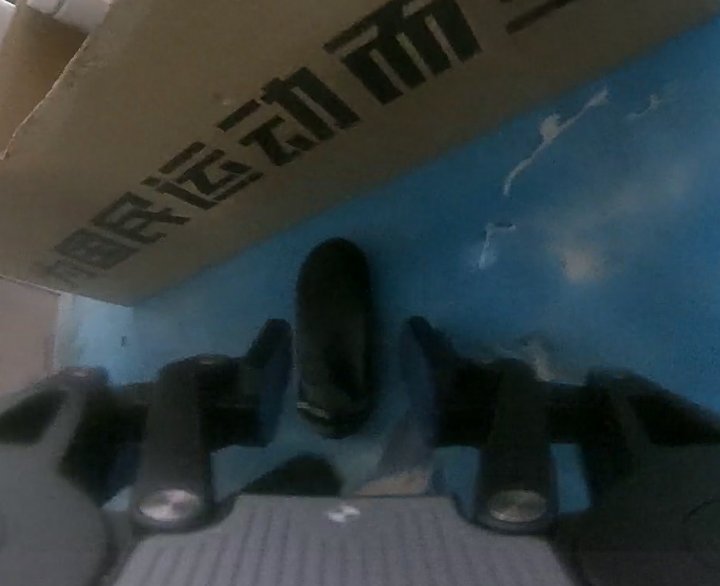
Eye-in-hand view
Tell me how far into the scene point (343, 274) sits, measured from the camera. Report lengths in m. It's roughly 0.177 meters from the lens.
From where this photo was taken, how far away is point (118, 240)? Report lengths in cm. Estimated at 21.5 centimeters.
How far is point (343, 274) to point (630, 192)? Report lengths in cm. Looks like 8.5 centimeters.
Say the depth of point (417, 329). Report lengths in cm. Point (417, 329) sits about 12.6 centimeters away.
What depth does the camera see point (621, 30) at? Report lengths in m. It's 0.126 meters away.
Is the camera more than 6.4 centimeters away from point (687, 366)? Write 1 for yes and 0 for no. 1
